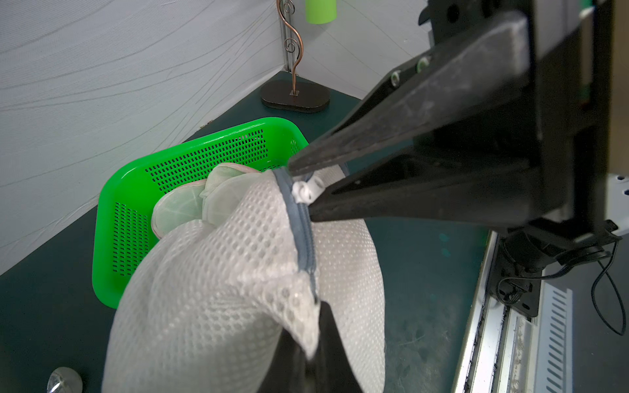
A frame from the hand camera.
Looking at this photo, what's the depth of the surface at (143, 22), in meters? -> 0.434 meters
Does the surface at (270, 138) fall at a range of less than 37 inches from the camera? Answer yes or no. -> Yes
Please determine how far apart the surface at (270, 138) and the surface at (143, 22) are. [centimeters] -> 31.7 centimeters
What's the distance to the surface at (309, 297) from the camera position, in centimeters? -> 7.7 centimeters
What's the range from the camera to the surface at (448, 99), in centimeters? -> 6.8 centimeters
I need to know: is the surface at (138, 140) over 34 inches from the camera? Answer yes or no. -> No
